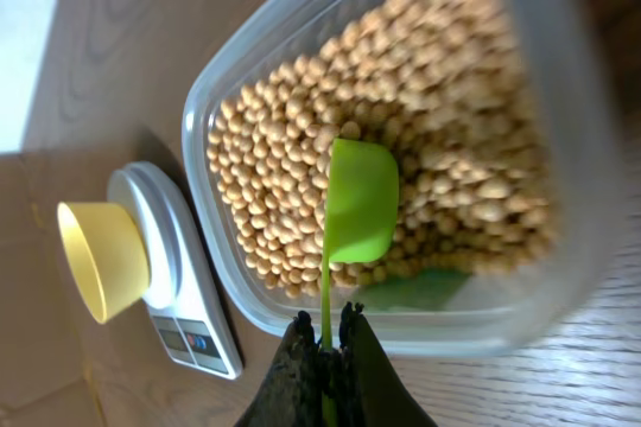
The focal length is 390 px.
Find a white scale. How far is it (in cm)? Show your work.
Pixel: (182, 298)
Endpoints: (134, 163), (209, 373)
Size in pixels = √((209 - 134)² + (373 - 163)²) = 223 px
Real size ≈ 21.6 cm
Depth = focal length × real size / size in pixels = 390 × 21.6 / 223 = 37.8 cm
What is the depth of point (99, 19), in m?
0.408
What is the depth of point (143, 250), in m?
0.351
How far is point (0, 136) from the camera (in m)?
0.843
